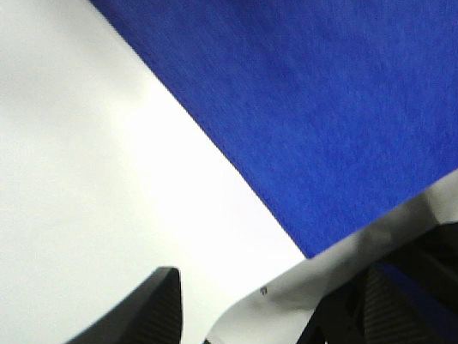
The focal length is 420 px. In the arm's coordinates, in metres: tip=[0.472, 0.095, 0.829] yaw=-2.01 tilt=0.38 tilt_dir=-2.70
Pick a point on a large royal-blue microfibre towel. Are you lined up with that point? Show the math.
Large royal-blue microfibre towel: at (341, 105)
Where the gripper would land: (208, 138)
Error right in the picture ≈ 0.066 m
Error up in the picture ≈ 0.009 m
Picture right, in the arm's axes = (cos(yaw), sin(yaw)) = (cos(-2.01), sin(-2.01)) = (-0.425, -0.905)
Picture up, in the arm's axes = (-sin(yaw), cos(yaw)) = (0.905, -0.425)
Move = error right × picture right + error up × picture up = 0.066 × (-0.425, -0.905) + 0.009 × (0.905, -0.425) = (-0.020, -0.064) m
Target = tip + move = (0.472, 0.095) + (-0.020, -0.064) = (0.452, 0.031) m
Distance to move = √((-0.020)² + (-0.064)²) = 0.067 m
Lined up (within 0.02 m)? 0.067 ≥ 0.02, so no
